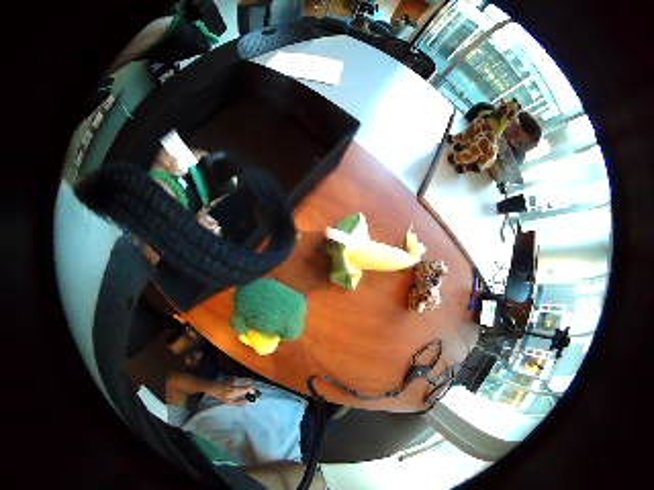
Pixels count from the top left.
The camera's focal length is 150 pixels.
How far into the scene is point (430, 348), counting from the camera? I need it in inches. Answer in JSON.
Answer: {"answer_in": 15.2}
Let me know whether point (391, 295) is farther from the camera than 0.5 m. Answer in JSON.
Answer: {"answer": false}
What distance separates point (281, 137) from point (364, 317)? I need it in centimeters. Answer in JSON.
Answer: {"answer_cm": 47.0}
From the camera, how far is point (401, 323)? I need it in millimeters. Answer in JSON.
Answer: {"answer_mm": 363}
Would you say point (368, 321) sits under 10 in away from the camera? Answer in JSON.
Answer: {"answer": false}
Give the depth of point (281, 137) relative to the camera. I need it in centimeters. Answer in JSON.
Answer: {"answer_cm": 31.0}
